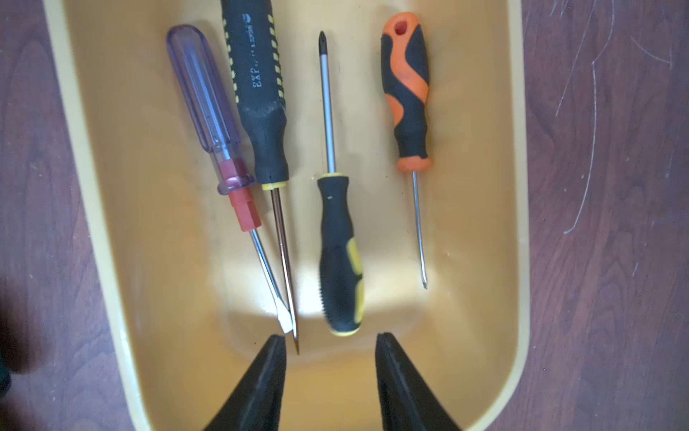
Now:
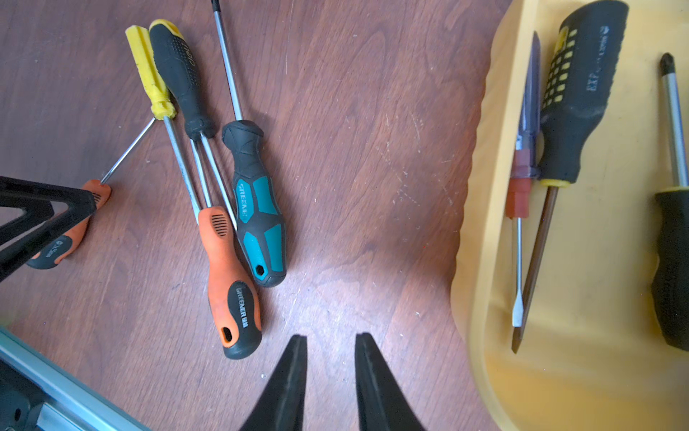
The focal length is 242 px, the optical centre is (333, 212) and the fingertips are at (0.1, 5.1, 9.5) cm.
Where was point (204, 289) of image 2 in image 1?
out of view
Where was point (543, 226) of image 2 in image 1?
[278, 229]
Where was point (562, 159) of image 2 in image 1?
[264, 162]
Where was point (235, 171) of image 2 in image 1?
out of view
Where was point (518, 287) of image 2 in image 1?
[273, 294]
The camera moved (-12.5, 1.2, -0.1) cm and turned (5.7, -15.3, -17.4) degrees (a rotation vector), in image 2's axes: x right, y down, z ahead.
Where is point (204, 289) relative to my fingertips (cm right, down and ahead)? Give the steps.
Match in image 1: out of view, so can't triangulate
Estimated depth ~ 19.4 cm
Right of the camera ~ -10.3 cm
Down from the camera ~ 5.8 cm
From the fingertips = (right, down, depth) - fingertips = (-10.3, 5.8, 19.4) - (0.1, 5.1, 9.5) = (-10.4, 0.7, 9.9) cm
Would closing now pinch that exact spot? no
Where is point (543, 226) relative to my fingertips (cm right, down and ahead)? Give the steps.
Match in image 1: (278, 229)
Lens distortion: small
Corrected for the turn = (278, 229) rotated by (-5.7, 15.3, 17.4) degrees = (336, 245)
Parallax in x = 336 - 543 = -207 px
Pixels from centre = 336 - 333 = 3 px
Depth = (focal length * move right - pixels from centre * move ahead) / parallax = (242 * (-12.5) - 3 * (-0.1)) / (-207) = (-3025 - (-0.3)) / (-207) = -3024.7 / (-207) = 14.6 cm
Right of the camera = (x - centre x) * depth / focal length = (543 - 333) * 14.6 / 242 = 12.7 cm
Down from the camera = (y - centre y) * depth / focal length = (226 - 212) * 14.6 / 242 = 0.8 cm
From the fingertips = (right, down, depth) - fingertips = (12.7, 0.8, 14.6) - (0.1, 5.1, 9.5) = (12.6, -4.3, 5.1) cm
Would closing now pinch that exact spot? no
